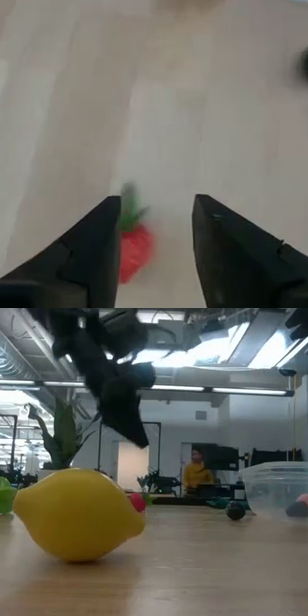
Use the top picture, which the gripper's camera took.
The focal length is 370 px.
**i need the depth for the small red strawberry at pixel <135, 250>
[cm] No need to be exact. Answer in JSON.**
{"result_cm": 19}

**depth from camera for the surface at <146, 120>
[cm] No need to be exact. Answer in JSON.**
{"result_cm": 23}

**Depth reading at the surface at <162, 248>? [cm] No need to be exact. Answer in JSON.**
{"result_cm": 21}

**Compared to the surface at <103, 227>, how much farther from the lens is the surface at <27, 188>? [cm] No need to be exact. Answer in JSON.**
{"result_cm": 13}

**From this vantage point, how far off is the surface at <11, 139>? [cm] No need to be exact. Answer in JSON.**
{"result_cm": 22}

**Judging from the image, how far is the small red strawberry at pixel <135, 250> from the surface at <27, 188>? [cm] No need to be exact. Answer in JSON.**
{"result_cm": 8}

**Is distance camera to the surface at <98, 27> smaller than 10 cm? Answer in JSON.**
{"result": false}

**How far is the surface at <98, 27> located from the surface at <11, 139>? [cm] No need to be exact. Answer in JSON.**
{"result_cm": 10}

